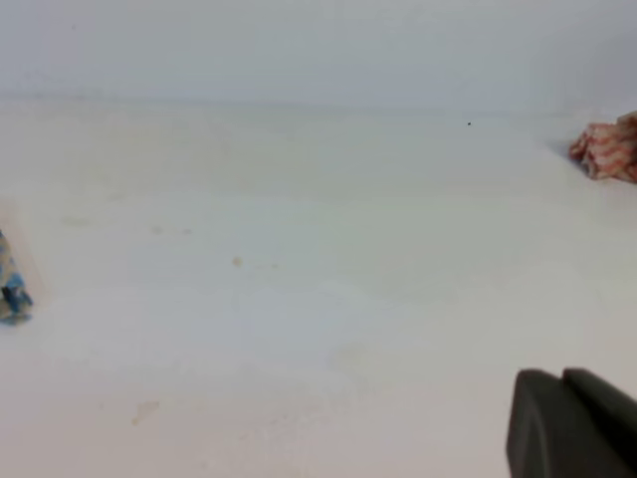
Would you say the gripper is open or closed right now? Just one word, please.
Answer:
Closed
how far away is the crumpled reddish striped cloth at (607, 149) from the point at (15, 216)
Answer:
42 centimeters.
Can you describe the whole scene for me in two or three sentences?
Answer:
A mostly bare, pale surface with some faint brownish marks fills the view, with a plain light background behind it. A crumpled reddish striped cloth is partly visible at the right edge, and something with a blue and white pattern pokes in at the left edge. The dark tips of the gripper show in the lower right corner.
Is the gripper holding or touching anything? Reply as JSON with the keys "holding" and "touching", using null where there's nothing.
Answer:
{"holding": null, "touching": null}
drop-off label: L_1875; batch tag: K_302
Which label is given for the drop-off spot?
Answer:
The drop-off label is L_1875.
